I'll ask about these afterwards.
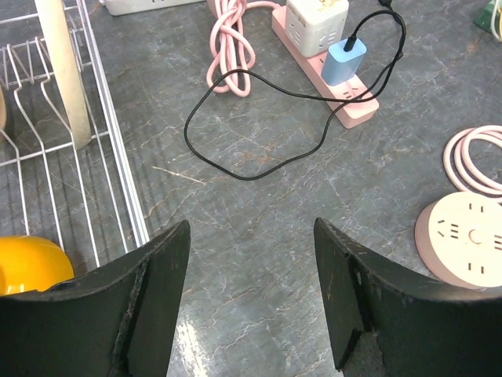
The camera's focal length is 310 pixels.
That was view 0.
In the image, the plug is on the right.
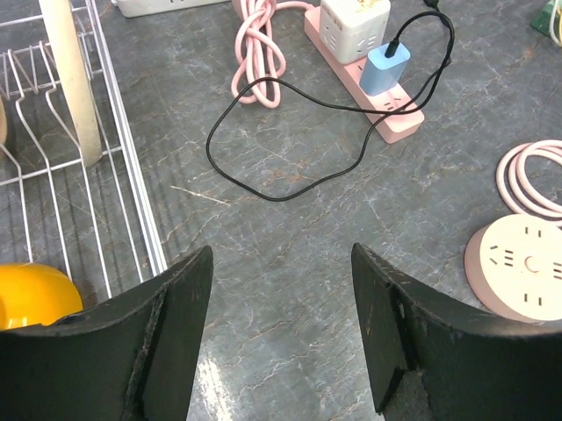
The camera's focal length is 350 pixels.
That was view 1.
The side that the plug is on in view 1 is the right.
